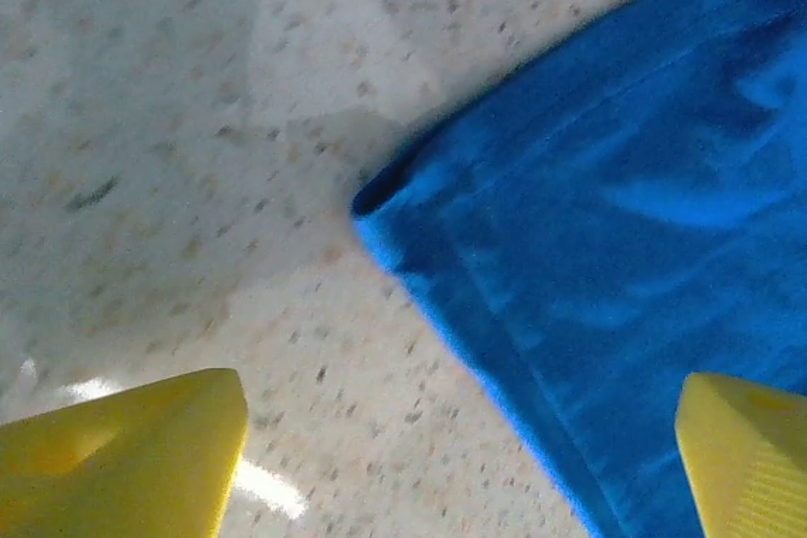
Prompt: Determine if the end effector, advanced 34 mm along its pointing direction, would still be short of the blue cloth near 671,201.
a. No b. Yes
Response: b

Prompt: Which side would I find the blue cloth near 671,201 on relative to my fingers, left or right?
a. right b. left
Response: a

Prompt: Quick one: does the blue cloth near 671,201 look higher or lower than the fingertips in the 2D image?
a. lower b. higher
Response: b

